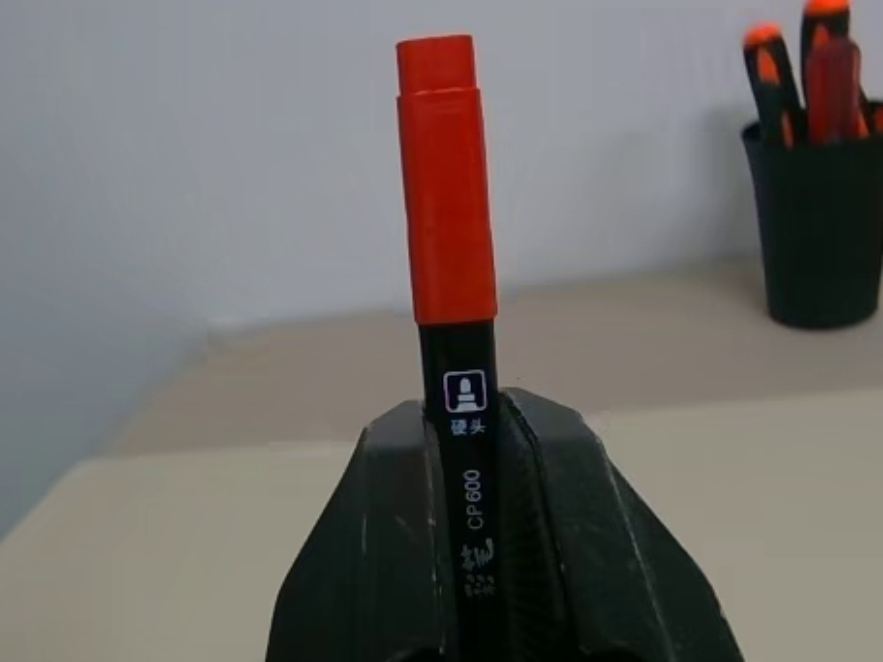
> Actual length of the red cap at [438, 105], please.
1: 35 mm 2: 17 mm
1
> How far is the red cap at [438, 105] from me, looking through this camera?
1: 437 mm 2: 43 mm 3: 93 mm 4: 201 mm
3
